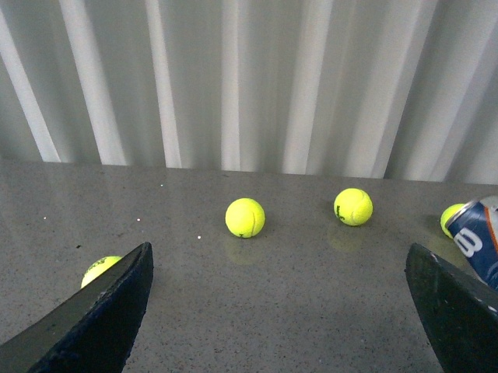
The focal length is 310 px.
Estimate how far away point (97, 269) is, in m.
0.388
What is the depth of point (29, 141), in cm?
75.3
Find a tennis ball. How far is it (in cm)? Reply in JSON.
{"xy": [244, 217], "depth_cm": 50.7}
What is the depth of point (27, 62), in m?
0.628
